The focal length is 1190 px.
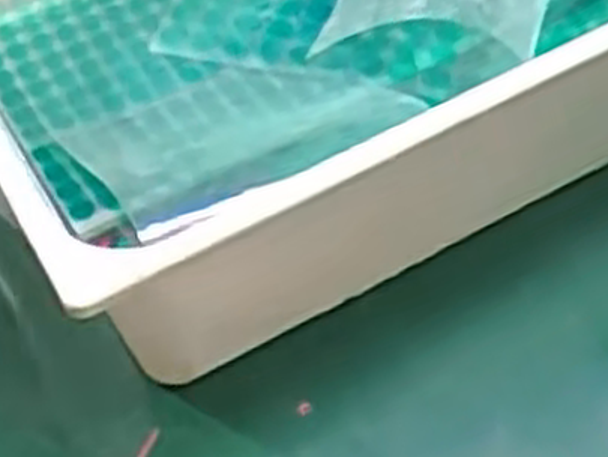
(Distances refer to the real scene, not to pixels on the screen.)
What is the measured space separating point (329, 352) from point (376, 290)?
0.035m

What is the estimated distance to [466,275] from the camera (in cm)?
50.7

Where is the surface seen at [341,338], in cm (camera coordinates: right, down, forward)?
(1.5, 4.5, 49.2)

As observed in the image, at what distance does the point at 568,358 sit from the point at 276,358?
0.116 metres

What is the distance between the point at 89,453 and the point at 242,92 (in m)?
0.178

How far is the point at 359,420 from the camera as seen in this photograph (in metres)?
0.466

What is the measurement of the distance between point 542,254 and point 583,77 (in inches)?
4.14

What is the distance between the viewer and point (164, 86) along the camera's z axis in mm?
544

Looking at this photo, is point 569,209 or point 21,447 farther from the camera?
point 569,209

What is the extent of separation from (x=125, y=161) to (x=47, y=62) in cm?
7.9

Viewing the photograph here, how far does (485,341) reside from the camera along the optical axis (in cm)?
48.5

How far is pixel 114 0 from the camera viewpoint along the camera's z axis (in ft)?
1.905

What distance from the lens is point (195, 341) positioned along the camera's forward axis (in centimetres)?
45.3

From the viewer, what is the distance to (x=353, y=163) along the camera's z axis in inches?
15.46

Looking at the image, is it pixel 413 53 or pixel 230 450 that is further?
pixel 413 53

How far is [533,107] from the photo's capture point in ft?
1.391

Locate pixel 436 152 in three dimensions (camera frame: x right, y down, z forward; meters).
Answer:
(0.046, -0.026, 0.412)

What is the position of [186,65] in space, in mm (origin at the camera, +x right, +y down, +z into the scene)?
(-55, -77, 556)

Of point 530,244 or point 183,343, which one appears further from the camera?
point 530,244

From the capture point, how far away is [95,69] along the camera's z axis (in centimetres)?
55.9

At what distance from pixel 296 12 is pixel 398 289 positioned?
0.161 m
